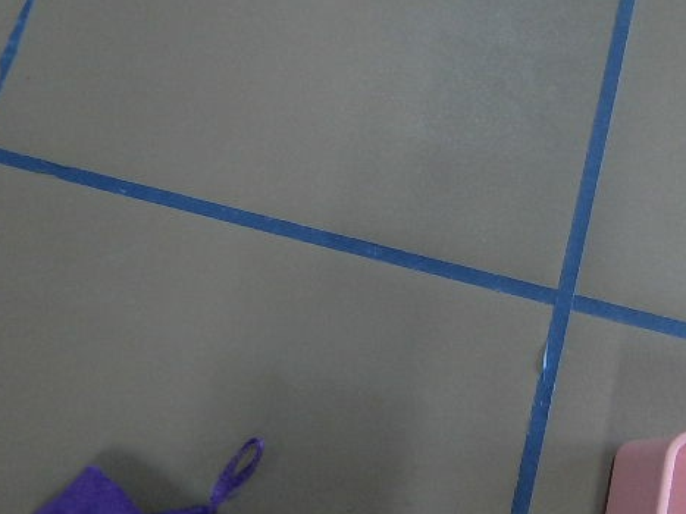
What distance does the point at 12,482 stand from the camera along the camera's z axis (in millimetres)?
422

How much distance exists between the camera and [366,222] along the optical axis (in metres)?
0.435

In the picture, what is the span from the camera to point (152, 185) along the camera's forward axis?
0.452 meters

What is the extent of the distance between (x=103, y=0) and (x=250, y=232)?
0.204m

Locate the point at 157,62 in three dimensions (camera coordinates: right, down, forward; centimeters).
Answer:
(-12.7, -13.4, 47.0)

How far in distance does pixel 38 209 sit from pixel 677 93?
1.402 ft

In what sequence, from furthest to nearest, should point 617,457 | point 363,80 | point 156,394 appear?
point 363,80, point 156,394, point 617,457

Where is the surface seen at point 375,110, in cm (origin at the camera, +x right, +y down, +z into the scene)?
(2.2, -9.8, 45.0)

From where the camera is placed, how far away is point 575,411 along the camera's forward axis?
0.400m

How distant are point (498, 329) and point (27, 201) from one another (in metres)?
0.316

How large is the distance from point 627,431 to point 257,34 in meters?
0.350

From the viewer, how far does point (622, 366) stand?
1.321ft

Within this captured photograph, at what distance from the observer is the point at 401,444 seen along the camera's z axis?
40.6 cm

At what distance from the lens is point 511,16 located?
455mm

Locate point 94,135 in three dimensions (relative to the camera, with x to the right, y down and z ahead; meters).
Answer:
(-0.166, -0.081, 0.463)

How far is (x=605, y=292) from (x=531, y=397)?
8.0cm

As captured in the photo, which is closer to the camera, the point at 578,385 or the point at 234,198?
the point at 578,385

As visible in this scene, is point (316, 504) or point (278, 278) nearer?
point (316, 504)

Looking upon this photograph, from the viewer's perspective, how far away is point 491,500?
395 mm

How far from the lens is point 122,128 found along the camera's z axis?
1.517 feet

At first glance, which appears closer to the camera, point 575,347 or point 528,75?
point 575,347

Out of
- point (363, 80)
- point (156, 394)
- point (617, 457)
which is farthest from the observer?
point (363, 80)

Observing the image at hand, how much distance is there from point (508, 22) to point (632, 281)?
192mm
